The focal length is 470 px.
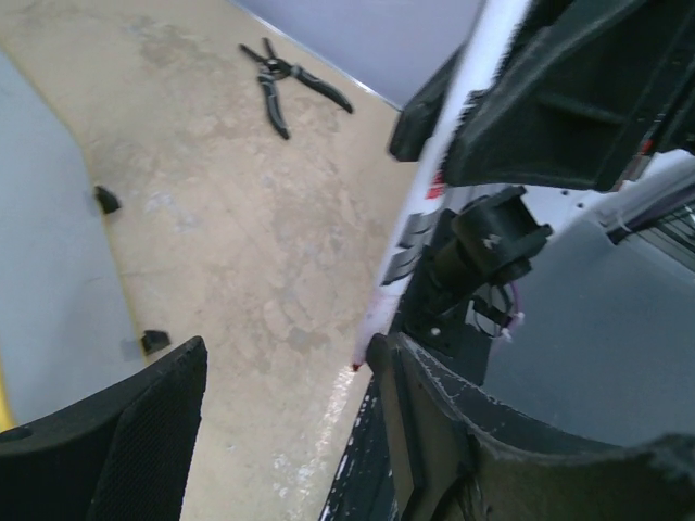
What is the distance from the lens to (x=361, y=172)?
613 mm

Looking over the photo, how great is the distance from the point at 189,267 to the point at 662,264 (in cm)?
76.0

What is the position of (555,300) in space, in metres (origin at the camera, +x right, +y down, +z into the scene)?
(0.282, 0.054, 0.646)

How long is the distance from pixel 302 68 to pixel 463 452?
0.660 m

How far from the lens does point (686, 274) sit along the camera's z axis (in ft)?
2.653

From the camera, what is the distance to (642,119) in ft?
0.509

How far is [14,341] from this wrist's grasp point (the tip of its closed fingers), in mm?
144

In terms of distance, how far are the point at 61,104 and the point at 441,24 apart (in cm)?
48.7

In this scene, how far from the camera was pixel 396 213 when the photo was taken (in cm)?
60.6

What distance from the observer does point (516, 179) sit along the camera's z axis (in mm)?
146

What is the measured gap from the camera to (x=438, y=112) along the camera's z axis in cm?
12.3

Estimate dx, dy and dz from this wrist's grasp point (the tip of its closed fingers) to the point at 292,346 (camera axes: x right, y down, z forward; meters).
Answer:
(-0.040, 0.061, 0.316)

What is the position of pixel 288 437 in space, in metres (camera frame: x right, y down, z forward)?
(-0.055, 0.162, 0.422)

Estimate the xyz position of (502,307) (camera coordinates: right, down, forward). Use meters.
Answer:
(0.191, 0.059, 0.587)

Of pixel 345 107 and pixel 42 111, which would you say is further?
pixel 345 107

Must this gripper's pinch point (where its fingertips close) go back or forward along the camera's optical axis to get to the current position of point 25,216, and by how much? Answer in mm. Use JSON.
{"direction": "forward", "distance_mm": 112}

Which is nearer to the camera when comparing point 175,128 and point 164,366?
point 164,366

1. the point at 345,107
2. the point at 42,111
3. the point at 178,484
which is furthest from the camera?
the point at 345,107

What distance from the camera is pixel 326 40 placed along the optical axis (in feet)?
2.346

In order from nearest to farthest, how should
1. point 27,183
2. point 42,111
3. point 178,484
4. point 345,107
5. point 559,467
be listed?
point 559,467 → point 178,484 → point 27,183 → point 42,111 → point 345,107

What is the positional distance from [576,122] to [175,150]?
45.4 centimetres

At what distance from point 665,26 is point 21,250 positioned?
0.291 metres

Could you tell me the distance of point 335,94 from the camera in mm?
651

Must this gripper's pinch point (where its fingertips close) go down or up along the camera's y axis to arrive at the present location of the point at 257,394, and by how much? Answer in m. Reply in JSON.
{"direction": "down", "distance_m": 0.099}

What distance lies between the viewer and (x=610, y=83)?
152 millimetres

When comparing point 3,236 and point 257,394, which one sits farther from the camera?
point 257,394

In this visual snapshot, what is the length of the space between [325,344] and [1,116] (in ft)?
1.080
